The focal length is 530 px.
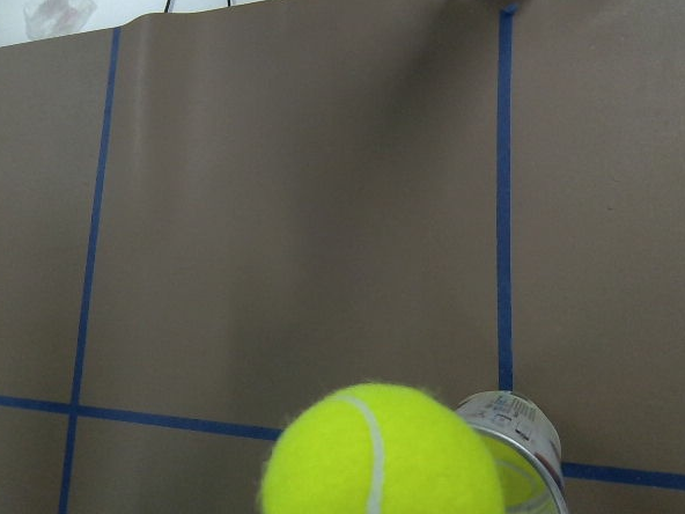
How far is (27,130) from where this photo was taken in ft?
1.920

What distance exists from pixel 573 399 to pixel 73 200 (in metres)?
0.501

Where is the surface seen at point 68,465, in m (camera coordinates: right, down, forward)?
(-0.262, 0.200, 0.508)

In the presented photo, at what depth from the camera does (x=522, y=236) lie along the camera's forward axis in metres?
0.407

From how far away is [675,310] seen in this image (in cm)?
36.9

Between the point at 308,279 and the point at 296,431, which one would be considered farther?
the point at 308,279

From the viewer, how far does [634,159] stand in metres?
0.389

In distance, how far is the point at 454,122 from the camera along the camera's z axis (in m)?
0.435

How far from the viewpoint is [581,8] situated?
41.5 centimetres

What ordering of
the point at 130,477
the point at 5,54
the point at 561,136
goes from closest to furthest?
the point at 561,136
the point at 130,477
the point at 5,54

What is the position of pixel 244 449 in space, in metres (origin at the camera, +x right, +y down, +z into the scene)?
(-0.083, 0.164, 0.455)

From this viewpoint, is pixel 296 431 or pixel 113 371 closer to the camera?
pixel 296 431

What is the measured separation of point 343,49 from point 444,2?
0.094 metres

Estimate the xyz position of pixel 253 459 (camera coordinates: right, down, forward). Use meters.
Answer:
(-0.075, 0.170, 0.451)

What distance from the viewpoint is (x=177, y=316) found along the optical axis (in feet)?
1.618

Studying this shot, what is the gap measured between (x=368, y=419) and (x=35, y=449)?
1.687 ft

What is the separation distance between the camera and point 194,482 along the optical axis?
1.526ft

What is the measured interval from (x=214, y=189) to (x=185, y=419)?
0.211m

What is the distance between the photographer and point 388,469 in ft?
0.429

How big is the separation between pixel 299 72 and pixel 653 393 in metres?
0.382

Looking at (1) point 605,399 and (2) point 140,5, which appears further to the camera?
(2) point 140,5

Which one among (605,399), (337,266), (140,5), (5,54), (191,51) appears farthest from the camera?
(140,5)

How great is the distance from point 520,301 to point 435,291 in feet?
0.208
